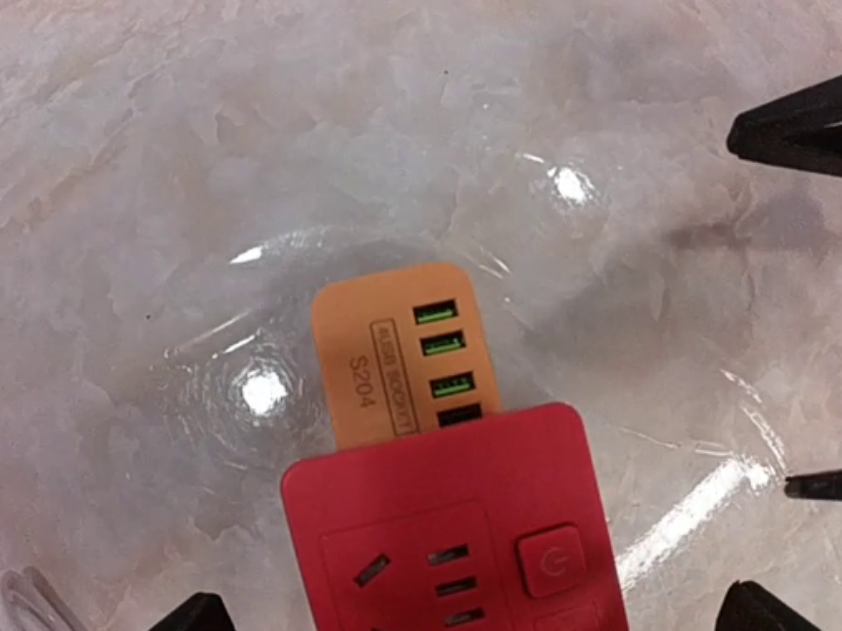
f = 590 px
### If pixel size alone were used to judge real size, would that method underestimate or overestimate the orange power strip relative to the adapter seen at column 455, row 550?
Underestimate.

### Which of the orange power strip or the adapter could the wrist camera touch with a shorter straight move?
The adapter.

